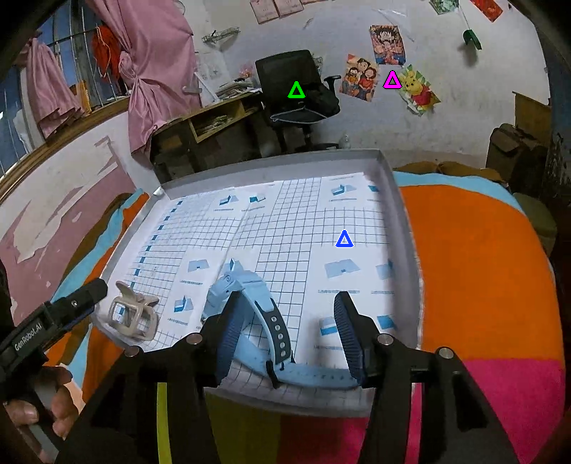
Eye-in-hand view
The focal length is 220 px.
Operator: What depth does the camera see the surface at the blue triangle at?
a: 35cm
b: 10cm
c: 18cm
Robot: c: 18cm
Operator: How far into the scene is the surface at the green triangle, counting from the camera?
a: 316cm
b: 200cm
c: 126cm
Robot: c: 126cm
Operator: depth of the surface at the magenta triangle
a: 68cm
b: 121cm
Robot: b: 121cm
